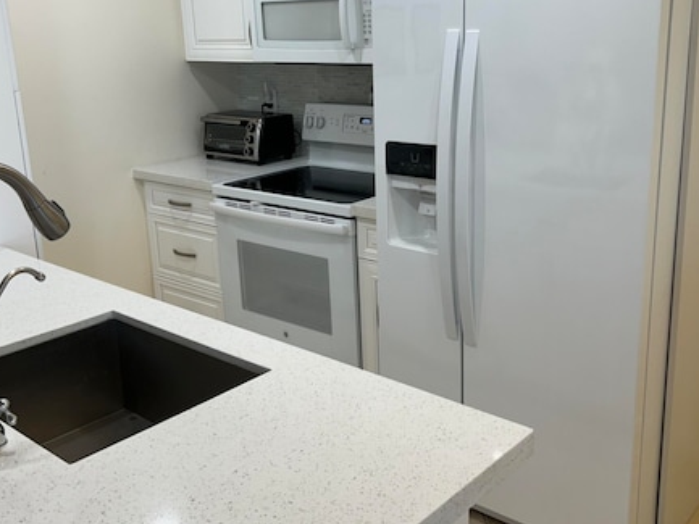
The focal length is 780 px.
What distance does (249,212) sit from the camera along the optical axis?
2.90m

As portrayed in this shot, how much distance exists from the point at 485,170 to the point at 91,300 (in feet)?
3.42

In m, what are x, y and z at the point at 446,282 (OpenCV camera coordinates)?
(0.28, 0.06, 2.21)

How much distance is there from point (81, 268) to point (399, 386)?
2.23 m

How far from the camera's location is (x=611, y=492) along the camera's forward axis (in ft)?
6.87

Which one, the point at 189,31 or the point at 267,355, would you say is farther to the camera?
the point at 189,31

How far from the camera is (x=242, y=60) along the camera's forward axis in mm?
3156

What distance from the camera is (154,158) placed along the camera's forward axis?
3.41 meters

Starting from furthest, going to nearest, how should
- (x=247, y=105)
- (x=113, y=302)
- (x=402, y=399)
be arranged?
(x=247, y=105) → (x=113, y=302) → (x=402, y=399)

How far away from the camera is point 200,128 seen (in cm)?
356

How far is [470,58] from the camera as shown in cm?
198

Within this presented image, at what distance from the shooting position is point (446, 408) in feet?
4.21

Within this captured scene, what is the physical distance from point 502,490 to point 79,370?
1.29 meters

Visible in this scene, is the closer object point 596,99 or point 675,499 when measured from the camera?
point 596,99

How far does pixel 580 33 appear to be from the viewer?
1.80 meters

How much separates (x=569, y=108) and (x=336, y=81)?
1620 millimetres

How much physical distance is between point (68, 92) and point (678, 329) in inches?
93.1

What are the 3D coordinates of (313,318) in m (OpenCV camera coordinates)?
(-0.13, 0.21, 2.88)

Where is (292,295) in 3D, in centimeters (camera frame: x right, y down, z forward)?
(-21, 12, 292)

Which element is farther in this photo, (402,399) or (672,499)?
(672,499)

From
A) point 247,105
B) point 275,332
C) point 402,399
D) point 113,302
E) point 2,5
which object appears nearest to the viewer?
point 402,399

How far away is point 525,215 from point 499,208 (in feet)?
0.25

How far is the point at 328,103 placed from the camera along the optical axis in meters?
3.32
